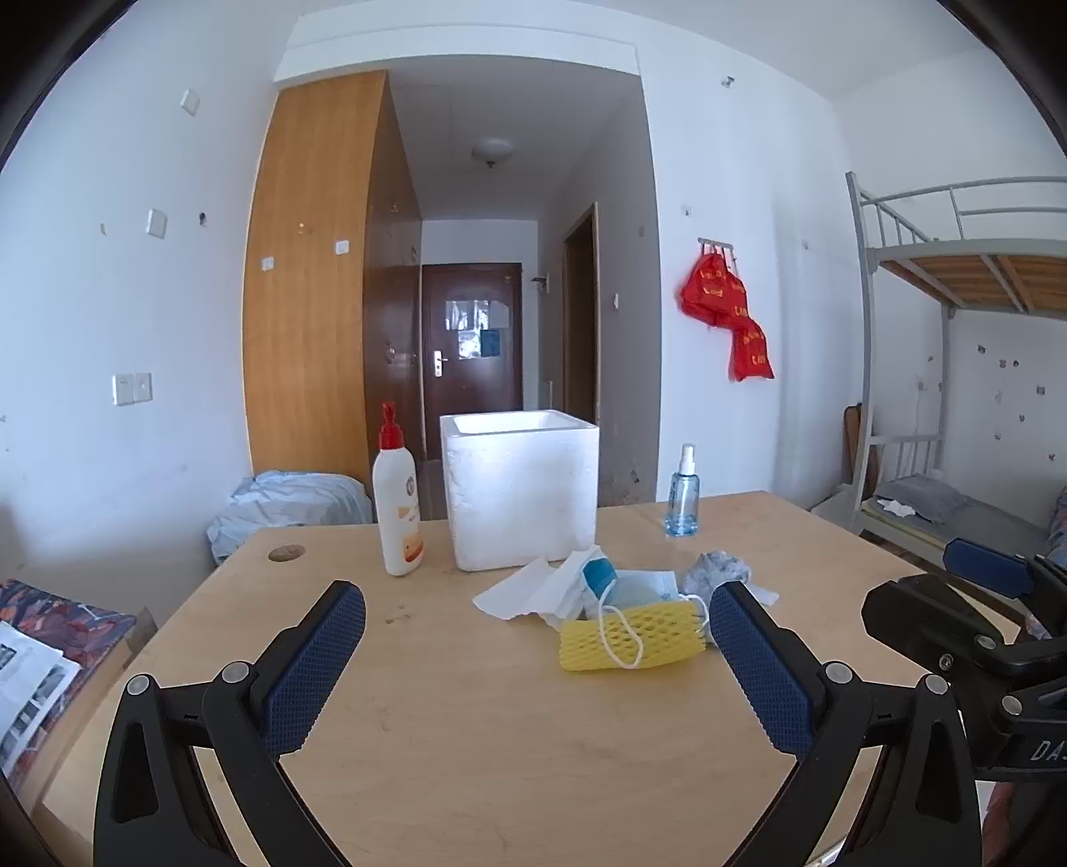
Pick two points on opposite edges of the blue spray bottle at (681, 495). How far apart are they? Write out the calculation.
Physical size ≈ 12.8 cm
Edges: (680, 536), (684, 444)
Size in pixels = √((684 - 680)² + (536 - 444)²) = 92 px
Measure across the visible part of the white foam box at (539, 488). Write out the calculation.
Physical size ≈ 17.2 cm
Edges: (446, 494), (597, 485)
Size in pixels = √((597 - 446)² + (494 - 485)²) = 151 px
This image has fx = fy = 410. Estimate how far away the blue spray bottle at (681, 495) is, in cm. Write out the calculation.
Distance from the camera = focal length · physical size / size in pixels = 410 · 12.8 / 92 = 57.0 cm
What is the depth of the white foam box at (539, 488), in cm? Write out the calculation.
Distance from the camera = focal length · physical size / size in pixels = 410 · 17.2 / 151 = 46.7 cm
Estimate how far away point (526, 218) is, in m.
3.733
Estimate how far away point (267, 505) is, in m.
1.316
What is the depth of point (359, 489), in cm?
158.8
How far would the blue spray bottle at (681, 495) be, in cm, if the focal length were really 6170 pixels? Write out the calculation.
Distance from the camera = focal length · physical size / size in pixels = 6170 · 12.8 / 92 = 858.4 cm
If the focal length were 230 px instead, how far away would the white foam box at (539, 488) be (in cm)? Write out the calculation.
Distance from the camera = focal length · physical size / size in pixels = 230 · 17.2 / 151 = 26.2 cm
